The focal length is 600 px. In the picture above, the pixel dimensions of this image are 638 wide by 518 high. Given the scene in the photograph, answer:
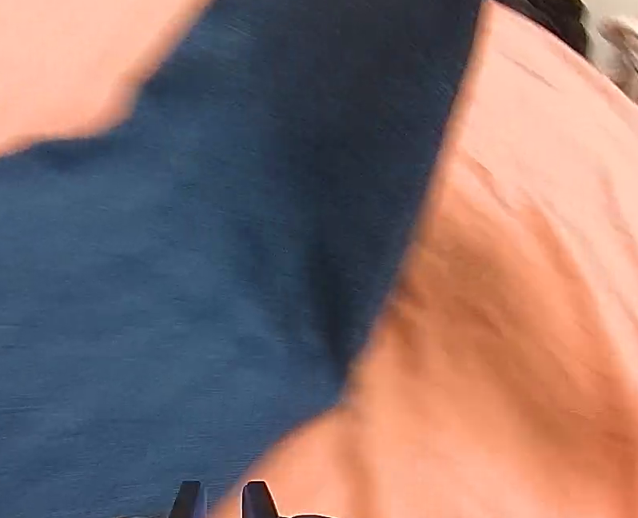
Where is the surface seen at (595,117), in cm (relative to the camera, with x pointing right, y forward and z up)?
(34.6, 67.7, 18.5)

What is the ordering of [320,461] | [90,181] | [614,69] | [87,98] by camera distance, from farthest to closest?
[614,69] → [87,98] → [90,181] → [320,461]

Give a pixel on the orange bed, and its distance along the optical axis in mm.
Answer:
(585,315), 389 mm

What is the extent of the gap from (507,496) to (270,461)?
0.409 ft

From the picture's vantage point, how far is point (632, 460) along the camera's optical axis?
1.029ft

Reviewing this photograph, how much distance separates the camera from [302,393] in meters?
0.277

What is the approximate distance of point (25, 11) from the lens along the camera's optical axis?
1.691 feet

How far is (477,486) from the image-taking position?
27.6 centimetres

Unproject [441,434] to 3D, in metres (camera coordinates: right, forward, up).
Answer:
(0.064, 0.291, -0.087)

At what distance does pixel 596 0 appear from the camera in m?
1.641

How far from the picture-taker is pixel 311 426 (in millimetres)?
273

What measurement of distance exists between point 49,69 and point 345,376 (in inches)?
14.24

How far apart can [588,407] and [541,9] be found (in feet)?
3.851

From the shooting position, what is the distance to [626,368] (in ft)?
1.199

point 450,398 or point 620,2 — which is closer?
point 450,398

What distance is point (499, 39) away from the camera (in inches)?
30.37

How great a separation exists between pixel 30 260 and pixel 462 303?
250mm

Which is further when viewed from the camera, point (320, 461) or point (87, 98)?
point (87, 98)
